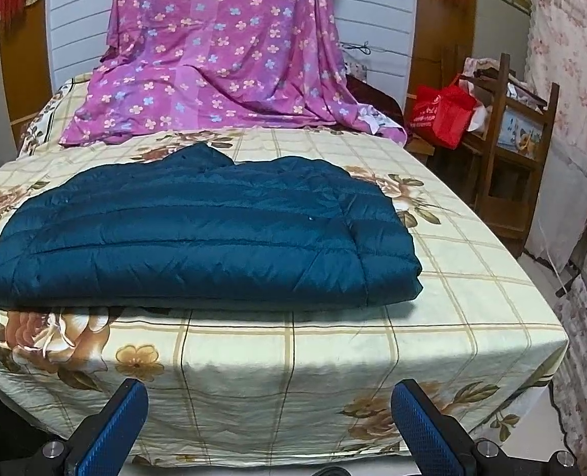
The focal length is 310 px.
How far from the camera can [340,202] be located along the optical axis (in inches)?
15.97

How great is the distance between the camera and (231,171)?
0.448 metres

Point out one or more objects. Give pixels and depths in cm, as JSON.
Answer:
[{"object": "purple floral sheet", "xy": [222, 40], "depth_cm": 111.3}, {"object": "jacket", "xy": [201, 239], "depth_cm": 31.9}]

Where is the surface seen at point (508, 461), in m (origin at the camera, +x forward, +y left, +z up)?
(0.052, -0.059, -0.054)

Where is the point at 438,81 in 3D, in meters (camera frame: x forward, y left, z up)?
(1.351, -0.742, 0.829)

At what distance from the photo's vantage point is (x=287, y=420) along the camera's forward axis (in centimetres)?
37.5

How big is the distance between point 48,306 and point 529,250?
6.523 ft

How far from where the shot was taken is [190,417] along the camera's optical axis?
358 millimetres

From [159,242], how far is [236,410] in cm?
23.0

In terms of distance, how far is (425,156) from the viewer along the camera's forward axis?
1270 millimetres

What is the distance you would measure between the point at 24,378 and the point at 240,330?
33.7cm

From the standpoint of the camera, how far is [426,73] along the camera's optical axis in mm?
1338

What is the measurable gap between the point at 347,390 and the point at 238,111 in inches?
46.02

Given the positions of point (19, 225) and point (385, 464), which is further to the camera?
point (385, 464)

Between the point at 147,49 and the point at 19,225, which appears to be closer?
the point at 19,225

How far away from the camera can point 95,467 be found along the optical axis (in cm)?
5.2

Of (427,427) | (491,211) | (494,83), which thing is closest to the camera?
(427,427)

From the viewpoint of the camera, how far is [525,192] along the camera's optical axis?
1.162m
